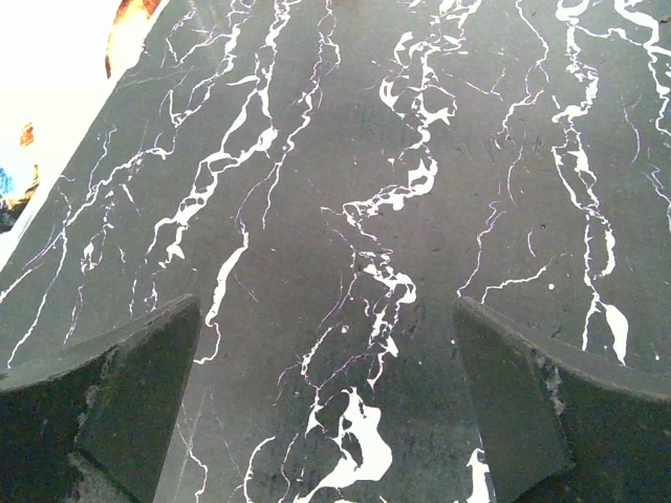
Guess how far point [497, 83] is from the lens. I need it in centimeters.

27.3 cm from the camera.

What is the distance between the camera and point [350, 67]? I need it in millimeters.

Point [350, 67] sits about 299 mm away.

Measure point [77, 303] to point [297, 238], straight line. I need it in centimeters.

Close to 13.3 cm.

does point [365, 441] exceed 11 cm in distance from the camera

Yes

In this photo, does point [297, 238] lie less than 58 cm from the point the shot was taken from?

Yes

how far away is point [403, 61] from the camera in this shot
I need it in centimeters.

It's 29.4 cm away.

